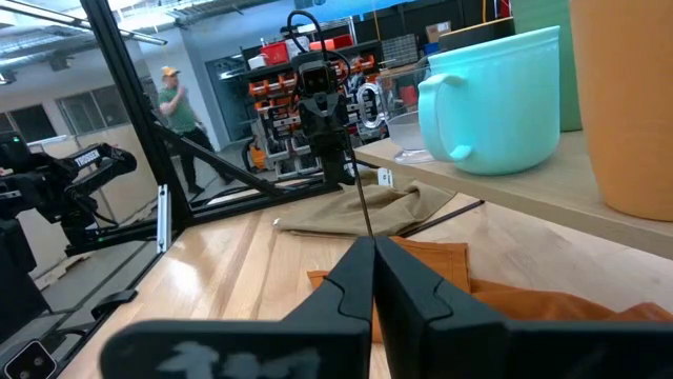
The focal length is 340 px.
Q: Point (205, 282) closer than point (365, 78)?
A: yes
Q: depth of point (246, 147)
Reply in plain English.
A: It's roughly 480.5cm from the lens.
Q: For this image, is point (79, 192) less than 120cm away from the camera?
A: yes
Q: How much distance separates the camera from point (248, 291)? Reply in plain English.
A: The depth is 46.0cm.
